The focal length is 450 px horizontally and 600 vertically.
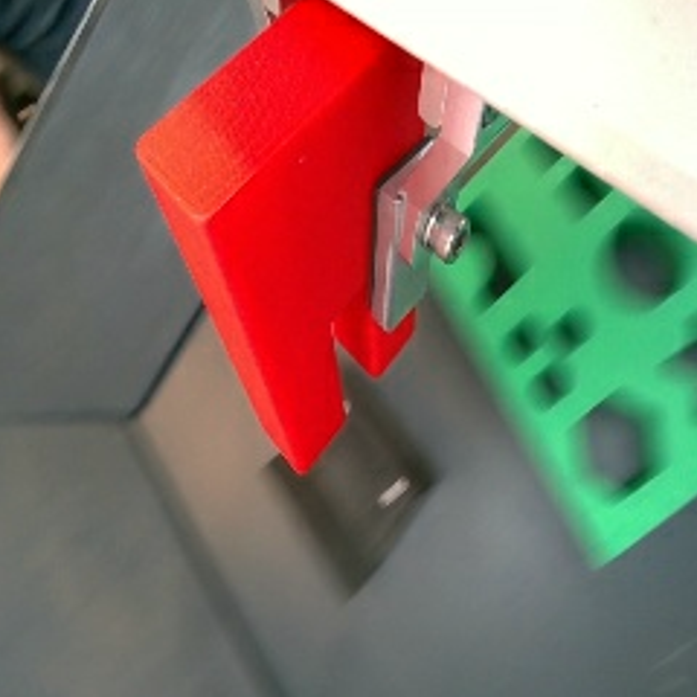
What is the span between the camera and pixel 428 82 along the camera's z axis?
10.3 cm

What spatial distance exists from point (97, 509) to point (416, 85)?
0.503m

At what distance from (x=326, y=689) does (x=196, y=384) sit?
10.78 inches

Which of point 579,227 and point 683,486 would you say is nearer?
point 683,486

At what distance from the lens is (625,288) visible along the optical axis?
365 millimetres

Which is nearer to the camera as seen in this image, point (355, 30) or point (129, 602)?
point (355, 30)

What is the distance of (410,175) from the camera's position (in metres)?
0.112

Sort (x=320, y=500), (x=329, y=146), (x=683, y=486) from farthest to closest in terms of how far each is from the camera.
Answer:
(x=320, y=500) → (x=683, y=486) → (x=329, y=146)

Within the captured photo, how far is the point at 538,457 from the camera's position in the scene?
1.231 ft

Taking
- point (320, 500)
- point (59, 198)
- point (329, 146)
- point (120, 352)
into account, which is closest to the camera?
point (329, 146)

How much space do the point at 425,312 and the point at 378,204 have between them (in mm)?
317

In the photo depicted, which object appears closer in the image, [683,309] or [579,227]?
[683,309]

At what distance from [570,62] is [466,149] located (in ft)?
0.143

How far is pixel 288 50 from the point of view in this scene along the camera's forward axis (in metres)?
0.096

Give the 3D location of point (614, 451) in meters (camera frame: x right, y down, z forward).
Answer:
(0.207, 0.060, 0.354)

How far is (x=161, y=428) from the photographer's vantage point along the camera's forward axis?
0.521 m

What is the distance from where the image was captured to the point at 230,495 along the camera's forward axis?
478mm

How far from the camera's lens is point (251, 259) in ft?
0.314

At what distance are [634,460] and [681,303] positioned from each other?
0.096 metres

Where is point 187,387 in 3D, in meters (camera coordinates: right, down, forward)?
(-0.184, 0.034, 0.514)

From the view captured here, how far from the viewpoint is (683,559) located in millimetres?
333

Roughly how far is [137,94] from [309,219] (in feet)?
1.421

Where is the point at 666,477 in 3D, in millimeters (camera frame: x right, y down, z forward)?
(211, 64, 302)
